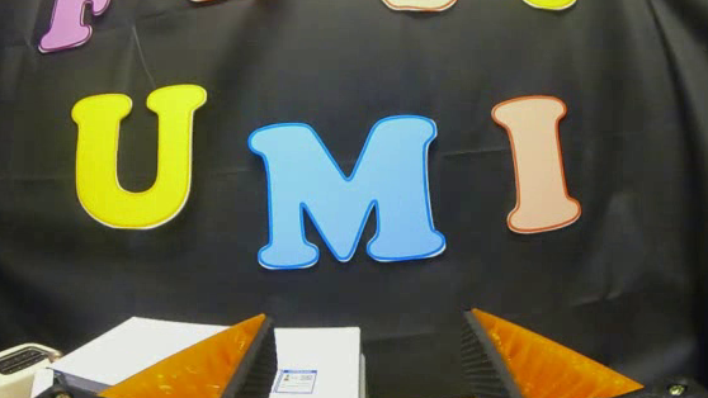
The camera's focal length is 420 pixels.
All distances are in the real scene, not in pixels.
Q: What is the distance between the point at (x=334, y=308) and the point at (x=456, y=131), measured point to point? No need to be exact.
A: distance from the point at (x=334, y=308) to the point at (x=456, y=131) is roughly 46 centimetres
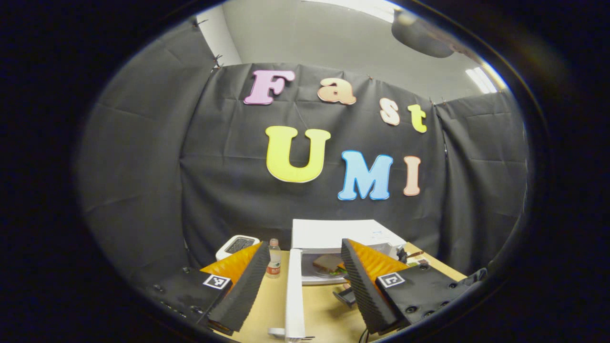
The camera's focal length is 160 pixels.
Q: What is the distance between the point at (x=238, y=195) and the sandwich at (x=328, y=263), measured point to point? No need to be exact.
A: distance from the point at (x=238, y=195) to the sandwich at (x=328, y=263) is roughly 58 centimetres
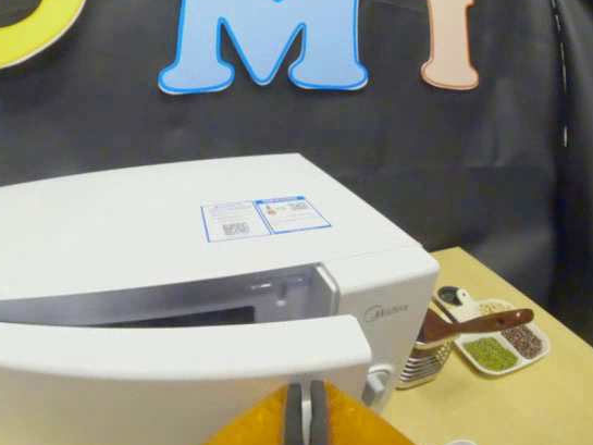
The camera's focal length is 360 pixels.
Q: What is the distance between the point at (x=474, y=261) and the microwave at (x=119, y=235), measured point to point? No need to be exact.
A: distance from the point at (x=474, y=261) to the microwave at (x=119, y=235) is roughly 71 centimetres
